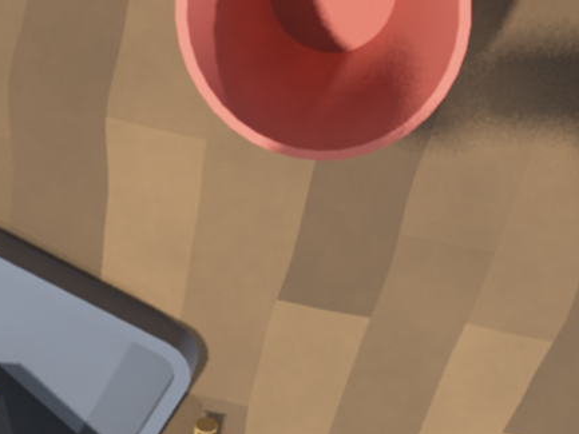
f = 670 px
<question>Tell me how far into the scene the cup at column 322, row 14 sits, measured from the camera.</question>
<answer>26.3 centimetres</answer>
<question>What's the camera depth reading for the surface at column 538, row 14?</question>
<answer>25.9 centimetres</answer>
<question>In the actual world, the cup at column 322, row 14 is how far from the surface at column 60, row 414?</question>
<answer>24.7 centimetres</answer>
